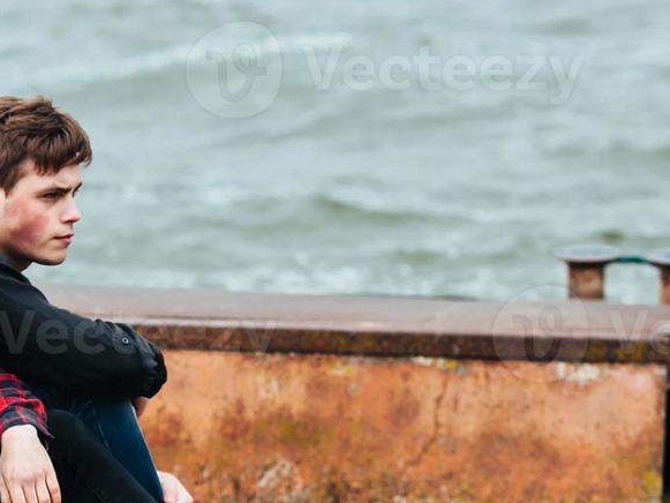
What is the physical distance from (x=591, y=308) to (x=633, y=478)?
3.82 feet

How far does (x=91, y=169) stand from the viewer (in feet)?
95.0

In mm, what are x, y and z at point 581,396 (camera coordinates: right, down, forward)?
(759, 445, 10949)

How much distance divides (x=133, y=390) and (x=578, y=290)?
5.43 meters

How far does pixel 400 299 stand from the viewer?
43.1 ft

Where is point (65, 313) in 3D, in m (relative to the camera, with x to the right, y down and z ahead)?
(-0.61, 0.14, 8.05)

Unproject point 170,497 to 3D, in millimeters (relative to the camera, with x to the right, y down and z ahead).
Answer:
(-385, 574, 8288)

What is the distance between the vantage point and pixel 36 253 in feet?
27.5

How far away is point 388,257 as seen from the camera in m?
24.9

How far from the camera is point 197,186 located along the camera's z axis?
93.3 ft

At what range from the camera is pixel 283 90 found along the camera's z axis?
33473 mm

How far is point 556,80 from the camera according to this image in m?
33.8

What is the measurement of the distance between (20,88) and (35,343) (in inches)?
984

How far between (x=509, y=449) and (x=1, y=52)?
24.2m

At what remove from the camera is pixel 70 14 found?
36993 mm

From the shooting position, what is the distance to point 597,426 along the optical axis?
35.9ft
